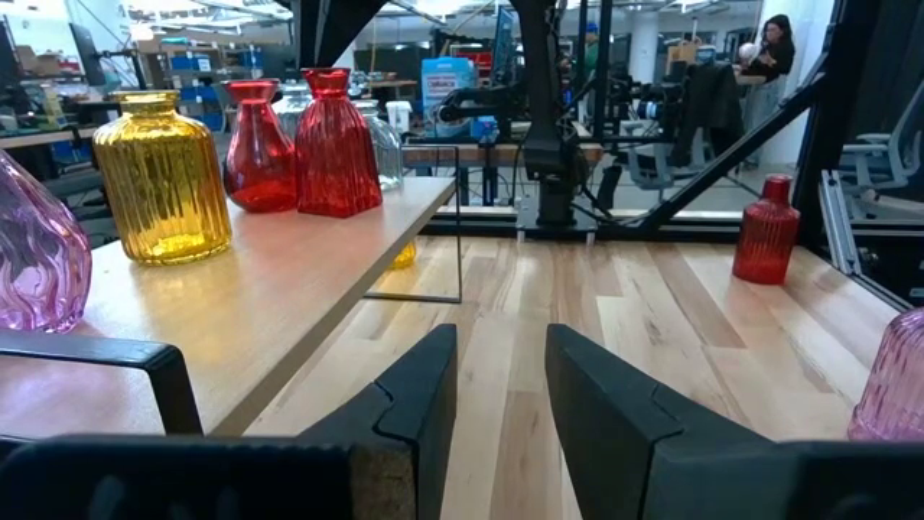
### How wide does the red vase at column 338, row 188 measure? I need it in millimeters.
I'd estimate 57 millimeters.

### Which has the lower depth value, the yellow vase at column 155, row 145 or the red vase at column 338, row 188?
The yellow vase is closer.

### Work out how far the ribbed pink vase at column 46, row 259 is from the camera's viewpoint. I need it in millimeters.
Estimated at 189 millimeters.

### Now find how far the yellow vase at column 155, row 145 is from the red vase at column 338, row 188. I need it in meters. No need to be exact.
The distance is about 0.13 meters.

